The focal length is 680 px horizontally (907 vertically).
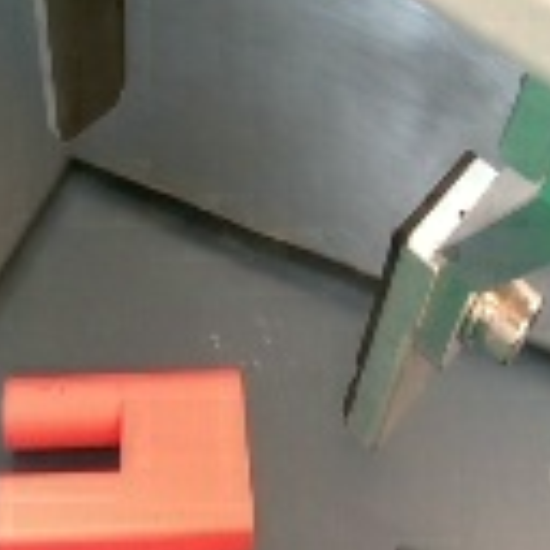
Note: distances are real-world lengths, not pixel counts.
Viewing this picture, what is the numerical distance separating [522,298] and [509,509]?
0.650ft

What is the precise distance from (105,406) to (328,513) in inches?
3.92

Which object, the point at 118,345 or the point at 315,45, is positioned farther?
the point at 315,45

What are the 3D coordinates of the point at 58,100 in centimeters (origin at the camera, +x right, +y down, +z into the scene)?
(-5.7, -3.5, 17.6)

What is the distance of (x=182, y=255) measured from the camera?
1.152 ft

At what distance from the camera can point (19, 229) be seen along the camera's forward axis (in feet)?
1.092

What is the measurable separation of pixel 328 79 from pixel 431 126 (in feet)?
0.171

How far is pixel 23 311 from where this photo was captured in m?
0.319

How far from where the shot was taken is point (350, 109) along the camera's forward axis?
34.6 cm

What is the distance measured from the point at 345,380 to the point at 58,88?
7.39 inches

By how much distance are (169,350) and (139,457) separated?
0.065m

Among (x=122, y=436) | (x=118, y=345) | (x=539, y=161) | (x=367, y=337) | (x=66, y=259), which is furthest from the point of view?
(x=66, y=259)

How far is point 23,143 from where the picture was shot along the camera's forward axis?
343mm

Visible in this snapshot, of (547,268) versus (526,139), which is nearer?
(526,139)

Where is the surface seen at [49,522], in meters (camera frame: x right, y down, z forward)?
(-0.084, 0.069, 0.239)

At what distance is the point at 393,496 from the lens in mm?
291

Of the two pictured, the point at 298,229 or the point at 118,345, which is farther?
the point at 298,229

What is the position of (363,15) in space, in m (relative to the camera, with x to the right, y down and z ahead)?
(0.041, -0.093, 0.346)

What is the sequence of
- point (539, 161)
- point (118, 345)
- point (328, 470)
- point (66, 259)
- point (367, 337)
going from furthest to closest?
point (66, 259), point (118, 345), point (328, 470), point (367, 337), point (539, 161)

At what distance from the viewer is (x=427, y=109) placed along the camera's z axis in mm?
342

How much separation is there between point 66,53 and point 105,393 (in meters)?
0.131

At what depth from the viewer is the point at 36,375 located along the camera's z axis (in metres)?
0.300

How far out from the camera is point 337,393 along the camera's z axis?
12.47 inches
